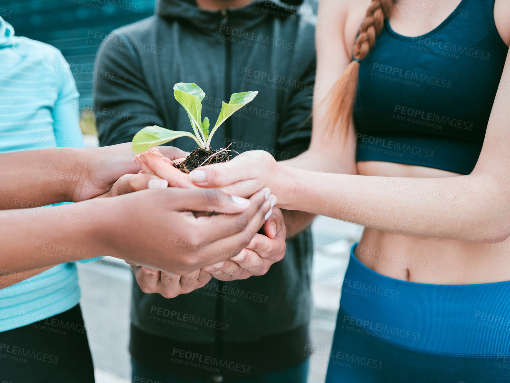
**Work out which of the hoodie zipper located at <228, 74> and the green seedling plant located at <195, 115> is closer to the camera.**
green seedling plant

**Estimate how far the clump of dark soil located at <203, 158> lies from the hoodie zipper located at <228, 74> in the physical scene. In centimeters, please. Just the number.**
21.0

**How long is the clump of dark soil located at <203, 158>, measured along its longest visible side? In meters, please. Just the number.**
0.064

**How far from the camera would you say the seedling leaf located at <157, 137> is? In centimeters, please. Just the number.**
42.8

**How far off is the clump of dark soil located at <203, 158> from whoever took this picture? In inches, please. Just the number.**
19.3

